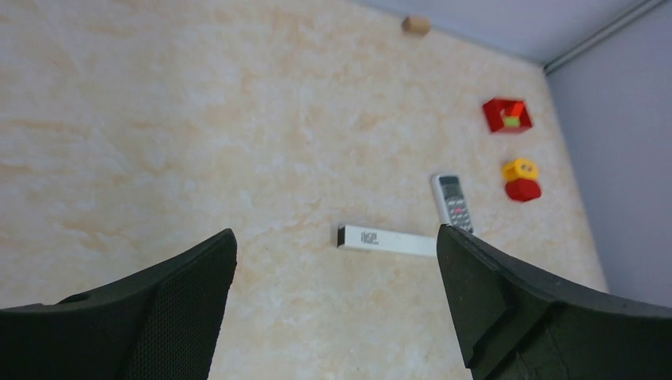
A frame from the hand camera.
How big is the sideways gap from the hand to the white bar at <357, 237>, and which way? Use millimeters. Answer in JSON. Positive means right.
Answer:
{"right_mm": 21}
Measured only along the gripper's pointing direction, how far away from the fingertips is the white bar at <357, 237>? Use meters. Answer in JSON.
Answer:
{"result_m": 0.166}
